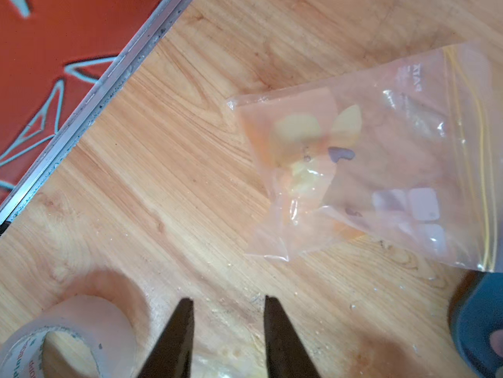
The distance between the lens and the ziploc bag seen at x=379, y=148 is 242 mm.
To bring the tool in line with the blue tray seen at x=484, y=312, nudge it right.
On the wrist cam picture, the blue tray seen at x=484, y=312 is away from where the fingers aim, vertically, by 120 mm down.
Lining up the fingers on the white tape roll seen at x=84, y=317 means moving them 111 mm left and 107 mm down.
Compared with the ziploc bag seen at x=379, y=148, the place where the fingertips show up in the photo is lower.
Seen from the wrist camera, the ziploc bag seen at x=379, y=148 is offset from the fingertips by 144 mm right.
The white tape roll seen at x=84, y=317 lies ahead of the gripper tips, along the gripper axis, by 71 mm.
